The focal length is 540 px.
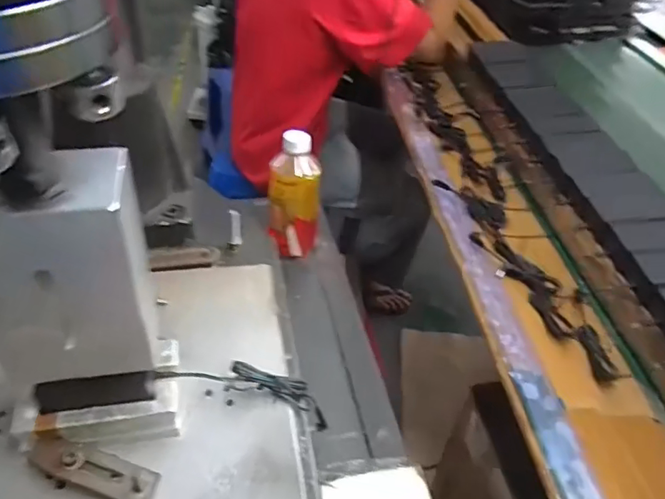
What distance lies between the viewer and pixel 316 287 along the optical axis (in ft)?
2.438

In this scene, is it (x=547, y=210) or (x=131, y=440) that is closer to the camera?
(x=131, y=440)

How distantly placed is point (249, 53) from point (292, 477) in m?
0.857

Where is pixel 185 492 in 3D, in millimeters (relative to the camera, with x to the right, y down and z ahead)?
(-123, 203, 446)

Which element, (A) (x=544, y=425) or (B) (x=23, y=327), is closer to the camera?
(B) (x=23, y=327)

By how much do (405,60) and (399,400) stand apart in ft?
2.812

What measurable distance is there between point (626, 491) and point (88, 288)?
48.1cm

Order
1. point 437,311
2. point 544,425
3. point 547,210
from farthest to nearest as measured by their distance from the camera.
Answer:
point 437,311
point 547,210
point 544,425

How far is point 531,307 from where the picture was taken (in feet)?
2.086

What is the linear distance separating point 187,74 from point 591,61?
1579 millimetres

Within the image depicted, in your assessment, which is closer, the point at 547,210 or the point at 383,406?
the point at 383,406

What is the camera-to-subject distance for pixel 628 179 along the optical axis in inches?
26.44

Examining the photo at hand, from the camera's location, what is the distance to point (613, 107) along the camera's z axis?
3.337ft

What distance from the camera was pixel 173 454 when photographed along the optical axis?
1.536 ft

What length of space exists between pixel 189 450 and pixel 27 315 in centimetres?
19.1

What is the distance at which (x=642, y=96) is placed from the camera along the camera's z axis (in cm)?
119.2

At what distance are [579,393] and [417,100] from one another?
582mm

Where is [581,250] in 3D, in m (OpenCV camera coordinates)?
(0.304, 0.001, 0.673)

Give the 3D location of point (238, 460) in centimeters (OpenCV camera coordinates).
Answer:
(-8.3, 18.4, 47.0)

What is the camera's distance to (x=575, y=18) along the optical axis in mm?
1227

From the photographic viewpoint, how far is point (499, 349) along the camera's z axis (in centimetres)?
58.6

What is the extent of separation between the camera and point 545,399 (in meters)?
0.544

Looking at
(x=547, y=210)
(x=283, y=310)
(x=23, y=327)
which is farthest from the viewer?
(x=547, y=210)
